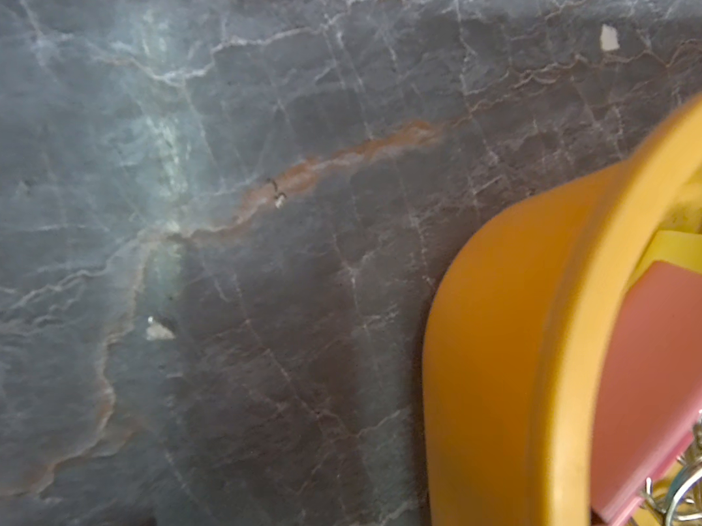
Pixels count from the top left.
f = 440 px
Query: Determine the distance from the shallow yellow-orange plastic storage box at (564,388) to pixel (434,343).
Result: about 2.1 inches
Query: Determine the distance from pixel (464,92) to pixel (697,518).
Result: about 5.5 inches
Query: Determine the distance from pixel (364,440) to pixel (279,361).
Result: about 1.2 inches
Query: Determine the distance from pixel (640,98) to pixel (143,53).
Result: about 5.5 inches
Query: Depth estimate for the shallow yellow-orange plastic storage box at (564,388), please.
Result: about 2.0 inches
